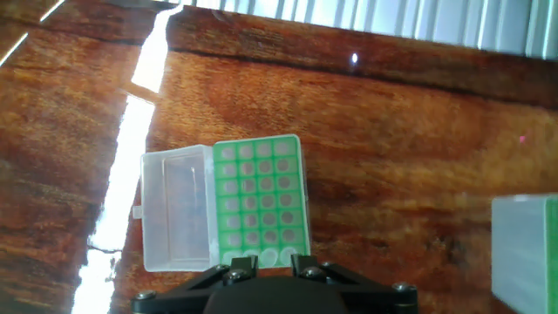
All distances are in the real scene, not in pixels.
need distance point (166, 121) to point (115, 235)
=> ~16.4 cm
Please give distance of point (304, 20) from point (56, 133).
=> ~37.2 cm
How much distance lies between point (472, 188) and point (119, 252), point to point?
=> ~45.9 cm
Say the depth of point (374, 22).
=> ~52.1 cm
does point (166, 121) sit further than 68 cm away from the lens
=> no
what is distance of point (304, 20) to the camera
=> ~52.9 cm
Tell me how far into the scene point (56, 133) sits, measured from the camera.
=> ~54.3 cm
